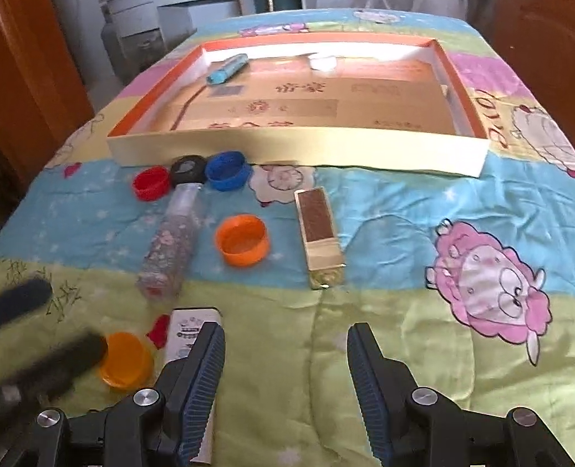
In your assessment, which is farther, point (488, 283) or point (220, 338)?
point (488, 283)

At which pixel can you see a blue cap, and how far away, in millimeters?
(228, 170), 241 millimeters

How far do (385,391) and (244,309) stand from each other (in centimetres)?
10.8

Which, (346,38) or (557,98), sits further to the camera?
(557,98)

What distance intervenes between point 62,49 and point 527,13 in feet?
3.289

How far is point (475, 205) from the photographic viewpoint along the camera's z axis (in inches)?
7.87

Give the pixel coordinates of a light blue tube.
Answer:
[228, 67]

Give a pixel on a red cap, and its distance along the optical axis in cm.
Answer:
(151, 183), 25.1 cm

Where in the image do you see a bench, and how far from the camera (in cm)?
[405, 307], 16.2 cm

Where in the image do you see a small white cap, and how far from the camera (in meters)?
(323, 62), 0.344 meters

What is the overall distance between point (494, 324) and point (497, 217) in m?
0.078

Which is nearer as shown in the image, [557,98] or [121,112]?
[121,112]

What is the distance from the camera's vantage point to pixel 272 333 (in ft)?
0.534

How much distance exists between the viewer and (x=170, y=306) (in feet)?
0.591

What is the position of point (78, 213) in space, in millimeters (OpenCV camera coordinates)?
(-172, -18, 244)

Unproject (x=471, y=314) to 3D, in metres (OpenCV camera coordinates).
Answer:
(0.094, 0.041, 0.154)

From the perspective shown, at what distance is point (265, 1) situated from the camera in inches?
59.67

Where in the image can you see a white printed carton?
(191, 334)

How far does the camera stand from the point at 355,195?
0.708 feet

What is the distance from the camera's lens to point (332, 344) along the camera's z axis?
0.155 meters

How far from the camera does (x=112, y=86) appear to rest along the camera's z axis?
88.64 inches

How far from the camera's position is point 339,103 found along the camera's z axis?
0.288m

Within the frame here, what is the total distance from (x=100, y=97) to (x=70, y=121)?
2.327 metres
